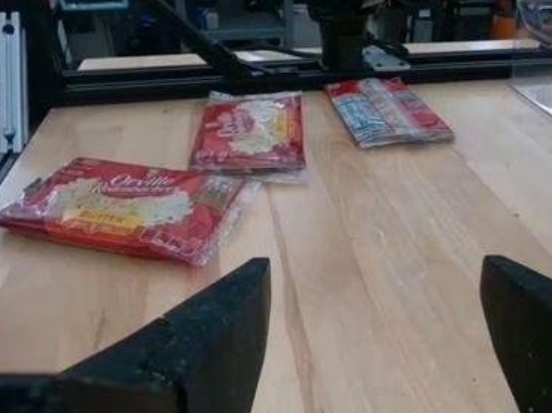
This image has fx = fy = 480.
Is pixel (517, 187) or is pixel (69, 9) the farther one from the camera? Pixel (69, 9).
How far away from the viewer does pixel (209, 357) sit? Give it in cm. 6.9 centimeters.
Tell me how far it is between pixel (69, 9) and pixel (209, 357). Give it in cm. 257.6 centimeters.
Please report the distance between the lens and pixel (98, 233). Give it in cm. 34.7 centimeters.
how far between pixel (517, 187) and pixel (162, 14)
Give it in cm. 40.5 centimeters.
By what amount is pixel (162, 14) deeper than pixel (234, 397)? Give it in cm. 45.0 centimeters.
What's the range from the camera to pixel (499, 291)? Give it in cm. 9.3 centimeters.
